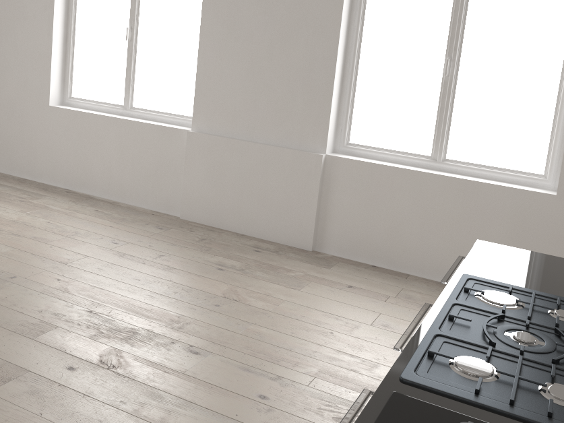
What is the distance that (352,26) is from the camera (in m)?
4.79

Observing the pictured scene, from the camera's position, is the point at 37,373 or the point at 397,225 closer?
the point at 37,373

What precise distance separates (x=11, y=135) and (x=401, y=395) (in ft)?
20.5

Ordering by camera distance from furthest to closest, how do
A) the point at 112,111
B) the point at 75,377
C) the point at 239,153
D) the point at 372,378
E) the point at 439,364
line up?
the point at 112,111, the point at 239,153, the point at 372,378, the point at 75,377, the point at 439,364

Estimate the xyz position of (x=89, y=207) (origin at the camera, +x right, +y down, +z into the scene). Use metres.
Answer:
(-1.80, -0.05, 5.67)

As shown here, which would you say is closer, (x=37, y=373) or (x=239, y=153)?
(x=37, y=373)

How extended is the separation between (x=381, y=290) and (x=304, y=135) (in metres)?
1.46

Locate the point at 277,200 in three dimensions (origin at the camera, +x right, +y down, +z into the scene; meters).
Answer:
(-0.04, -0.10, 5.12)

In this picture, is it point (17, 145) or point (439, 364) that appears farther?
point (17, 145)

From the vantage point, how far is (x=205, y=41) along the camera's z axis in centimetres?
523

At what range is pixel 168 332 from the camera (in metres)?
3.41

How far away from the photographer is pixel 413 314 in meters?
3.99

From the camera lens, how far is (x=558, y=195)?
4171 mm

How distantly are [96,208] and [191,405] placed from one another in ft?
10.8

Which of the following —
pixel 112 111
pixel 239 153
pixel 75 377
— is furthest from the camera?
pixel 112 111

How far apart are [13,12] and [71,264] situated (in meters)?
3.44

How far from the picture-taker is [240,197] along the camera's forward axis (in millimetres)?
5275

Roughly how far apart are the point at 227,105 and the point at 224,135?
27cm

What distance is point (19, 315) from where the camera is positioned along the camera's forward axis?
343 cm

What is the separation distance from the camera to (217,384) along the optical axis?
2946 millimetres

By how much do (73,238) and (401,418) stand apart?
4.02 meters

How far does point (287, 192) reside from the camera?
5.06 meters

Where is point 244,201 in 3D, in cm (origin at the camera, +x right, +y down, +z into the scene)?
(-32, -9, 526)
